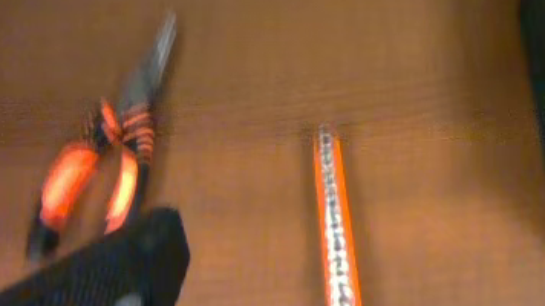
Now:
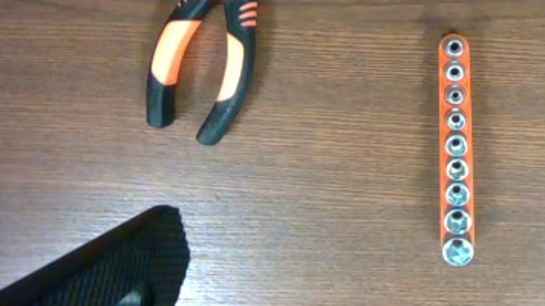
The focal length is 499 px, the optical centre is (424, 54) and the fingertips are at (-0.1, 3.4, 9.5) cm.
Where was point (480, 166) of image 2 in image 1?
[362, 252]
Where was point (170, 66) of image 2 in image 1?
[63, 197]
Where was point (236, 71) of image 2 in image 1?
[130, 187]
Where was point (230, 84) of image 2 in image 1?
[122, 201]
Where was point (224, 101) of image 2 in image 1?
[114, 218]
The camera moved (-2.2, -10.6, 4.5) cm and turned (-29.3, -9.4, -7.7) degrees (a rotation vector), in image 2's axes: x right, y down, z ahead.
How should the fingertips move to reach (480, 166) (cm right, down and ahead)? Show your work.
In image 1: (362, 252)
Lens distortion: small
Corrected for the turn = (362, 252) rotated by (29.3, 9.4, 7.7) degrees = (440, -17)
Parallax in y = -17 - 166 = -183 px
Pixels from centre = -17 - 54 = -71 px
Depth = (focal length * move down - pixels from centre * move ahead) / parallax = (499 * (-10.6) - (-71) * 4.5) / (-183) = (-5289.4 - (-319.5)) / (-183) = -4969.9 / (-183) = 27.2 cm
Right of the camera = (x - centre x) * depth / focal length = (480 - 424) * 27.2 / 499 = 3.1 cm
Down from the camera = (y - centre y) * depth / focal length = (166 - 54) * 27.2 / 499 = 6.1 cm
From the fingertips = (right, down, depth) - fingertips = (3.1, 6.1, 27.2) - (-0.1, 3.4, 9.5) = (3.2, 2.7, 17.7) cm
Between the fingers? no
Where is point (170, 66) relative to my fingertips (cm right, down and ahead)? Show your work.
In image 1: (63, 197)
Lens distortion: small
Corrected for the turn = (63, 197) rotated by (29.3, 9.4, 7.7) degrees = (175, -106)
Parallax in y = -106 - 66 = -172 px
Pixels from centre = -106 - 54 = -160 px
Depth = (focal length * move down - pixels from centre * move ahead) / parallax = (499 * (-10.6) - (-160) * 4.5) / (-172) = (-5289.4 - (-720)) / (-172) = -4569.4 / (-172) = 26.6 cm
Right of the camera = (x - centre x) * depth / focal length = (170 - 424) * 26.6 / 499 = -13.5 cm
Down from the camera = (y - centre y) * depth / focal length = (66 - 54) * 26.6 / 499 = 0.6 cm
From the fingertips = (right, down, depth) - fingertips = (-13.5, 0.6, 26.6) - (-0.1, 3.4, 9.5) = (-13.4, -2.8, 17.1) cm
Between the fingers? no
